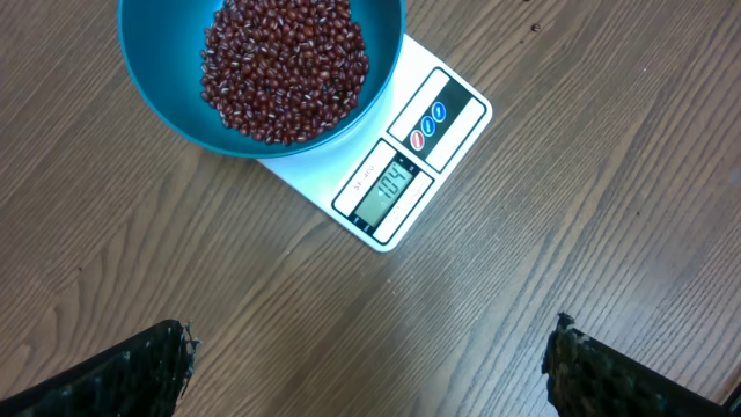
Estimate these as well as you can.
| the blue bowl at pixel (163, 24) offset from fingertips along pointing direction | 0.206 m |
| the blue bowl at pixel (163, 24) side relative to gripper (left/right) | Left |
| fingertip distance (the display at pixel (387, 190)) | 0.211 m |
